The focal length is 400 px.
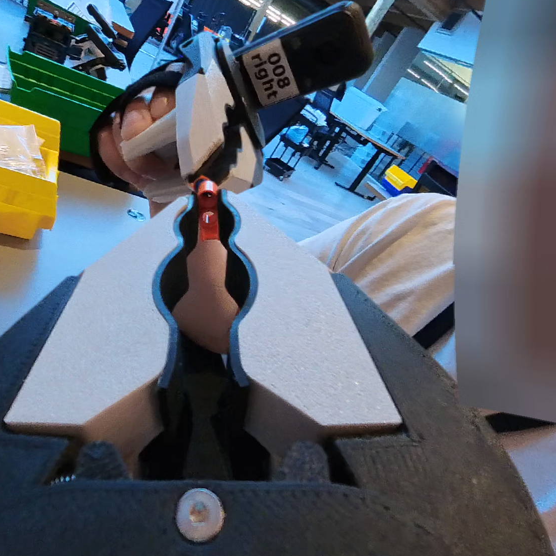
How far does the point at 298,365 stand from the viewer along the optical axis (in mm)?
77

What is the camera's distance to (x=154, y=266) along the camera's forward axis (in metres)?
0.094

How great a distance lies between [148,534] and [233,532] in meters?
0.010

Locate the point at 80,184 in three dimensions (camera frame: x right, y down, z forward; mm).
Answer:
(-363, -173, 674)

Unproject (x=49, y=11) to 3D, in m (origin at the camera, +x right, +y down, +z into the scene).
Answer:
(-0.620, -0.728, 0.938)

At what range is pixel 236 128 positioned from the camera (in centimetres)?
21.9

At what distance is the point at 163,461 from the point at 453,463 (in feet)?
1.237

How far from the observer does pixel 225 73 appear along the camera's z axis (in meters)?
0.225

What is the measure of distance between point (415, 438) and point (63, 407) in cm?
5.6

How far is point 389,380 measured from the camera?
0.077 meters

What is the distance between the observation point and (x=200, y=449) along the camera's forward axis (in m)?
0.408

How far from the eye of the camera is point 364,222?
1.473 feet

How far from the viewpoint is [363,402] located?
0.073 m

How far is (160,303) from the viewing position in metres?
0.086

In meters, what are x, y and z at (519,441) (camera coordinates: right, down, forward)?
(0.160, 0.108, 0.324)
